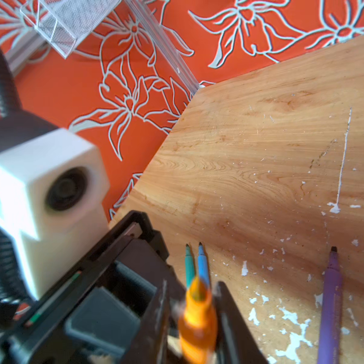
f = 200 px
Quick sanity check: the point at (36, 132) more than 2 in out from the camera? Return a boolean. True
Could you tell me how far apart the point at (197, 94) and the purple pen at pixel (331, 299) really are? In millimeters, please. ~715 mm.
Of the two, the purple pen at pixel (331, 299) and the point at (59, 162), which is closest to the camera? The point at (59, 162).
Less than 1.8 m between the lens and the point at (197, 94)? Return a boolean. True
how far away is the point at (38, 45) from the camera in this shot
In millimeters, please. ~527 mm.
